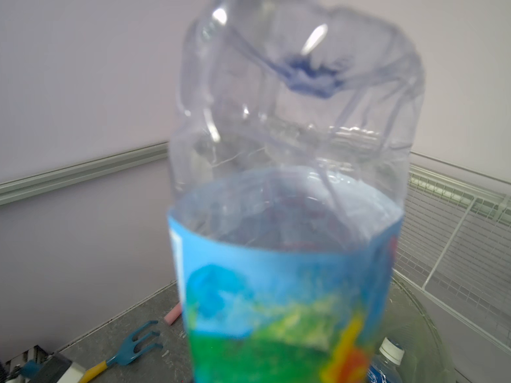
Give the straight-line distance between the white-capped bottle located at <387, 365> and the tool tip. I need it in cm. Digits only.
35.5
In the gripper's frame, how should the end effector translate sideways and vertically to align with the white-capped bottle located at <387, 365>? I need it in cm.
right: 16.8; down: 28.8
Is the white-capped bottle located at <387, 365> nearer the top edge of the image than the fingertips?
no
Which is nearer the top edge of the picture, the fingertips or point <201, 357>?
the fingertips
